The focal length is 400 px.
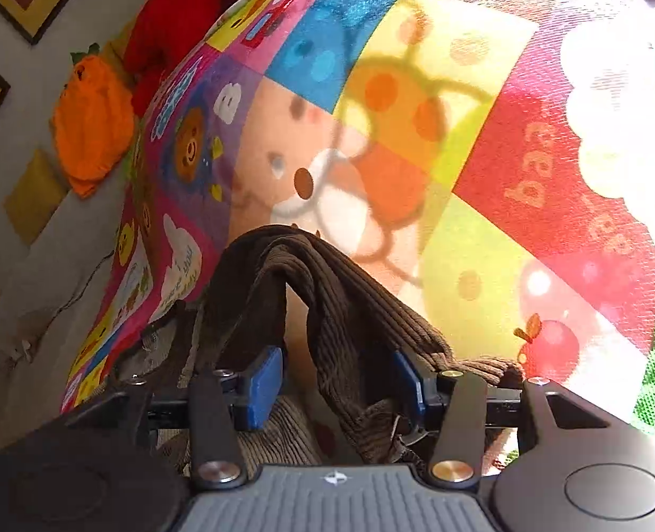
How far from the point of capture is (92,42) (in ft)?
3.31

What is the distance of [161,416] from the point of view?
8.2 cm

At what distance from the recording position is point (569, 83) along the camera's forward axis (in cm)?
13.5

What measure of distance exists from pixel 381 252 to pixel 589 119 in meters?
0.14

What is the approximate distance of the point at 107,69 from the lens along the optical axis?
0.99m

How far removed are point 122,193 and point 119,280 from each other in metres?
0.43

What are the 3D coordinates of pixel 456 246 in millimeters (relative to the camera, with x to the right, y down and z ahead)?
(63, -10, 187)

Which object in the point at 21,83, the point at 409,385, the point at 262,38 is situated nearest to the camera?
the point at 409,385

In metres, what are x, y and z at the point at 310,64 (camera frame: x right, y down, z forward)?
(-0.013, -0.143, 0.257)

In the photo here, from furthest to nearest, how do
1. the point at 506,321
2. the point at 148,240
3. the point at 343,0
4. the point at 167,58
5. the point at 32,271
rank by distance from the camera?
the point at 32,271 > the point at 167,58 > the point at 148,240 > the point at 343,0 > the point at 506,321

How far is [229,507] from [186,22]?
921mm

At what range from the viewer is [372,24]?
0.22 metres

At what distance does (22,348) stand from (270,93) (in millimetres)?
1684

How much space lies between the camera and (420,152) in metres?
0.20

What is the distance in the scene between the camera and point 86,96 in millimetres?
997

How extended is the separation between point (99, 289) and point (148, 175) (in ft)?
2.21

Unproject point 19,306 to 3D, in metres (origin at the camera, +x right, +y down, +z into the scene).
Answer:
(-1.503, 0.203, 1.495)

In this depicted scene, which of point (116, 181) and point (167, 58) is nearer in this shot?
point (167, 58)

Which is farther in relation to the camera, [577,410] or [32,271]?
[32,271]

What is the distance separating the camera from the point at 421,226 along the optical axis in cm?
20.4

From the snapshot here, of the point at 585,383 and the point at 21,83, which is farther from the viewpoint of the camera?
the point at 21,83

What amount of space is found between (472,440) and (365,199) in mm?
182

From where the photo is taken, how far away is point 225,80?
35.7 centimetres
